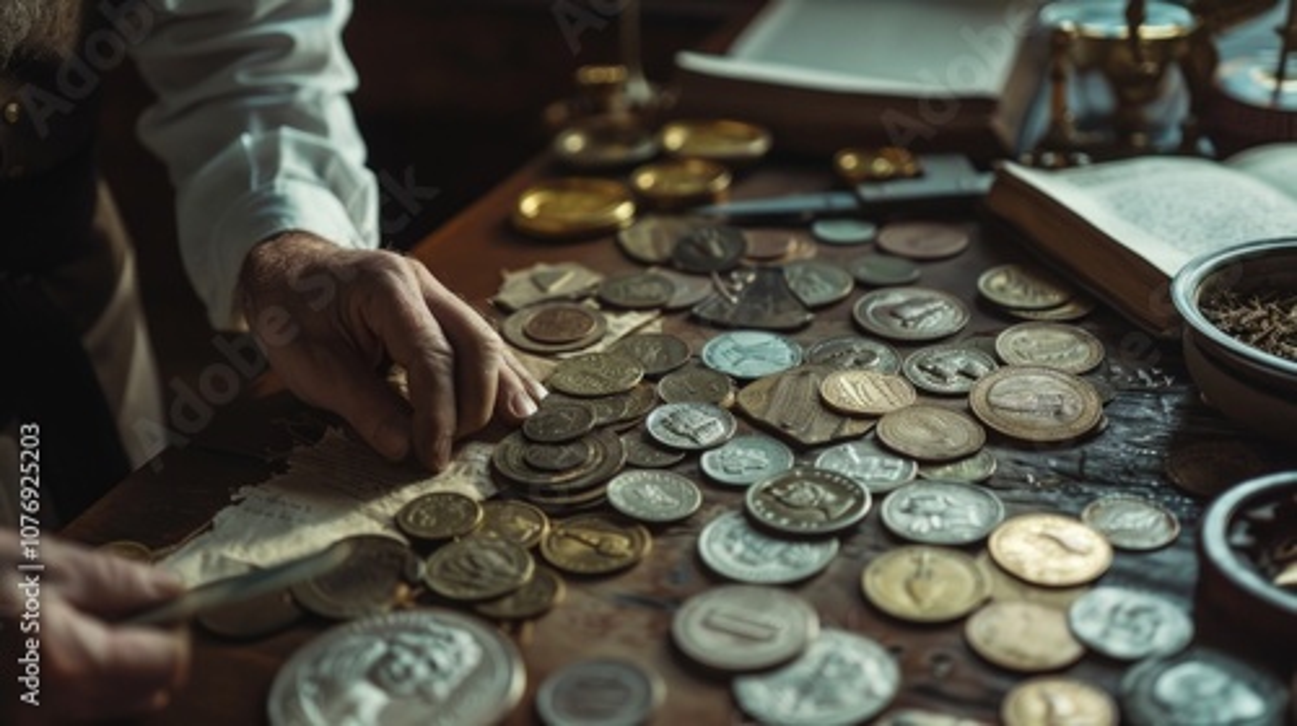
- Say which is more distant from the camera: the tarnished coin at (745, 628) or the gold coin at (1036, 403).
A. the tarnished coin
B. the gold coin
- B. the gold coin
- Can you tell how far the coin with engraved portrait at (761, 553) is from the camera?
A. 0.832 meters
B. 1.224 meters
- A. 0.832 meters
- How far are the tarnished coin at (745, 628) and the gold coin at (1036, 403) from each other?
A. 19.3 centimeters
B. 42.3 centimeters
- A. 19.3 centimeters
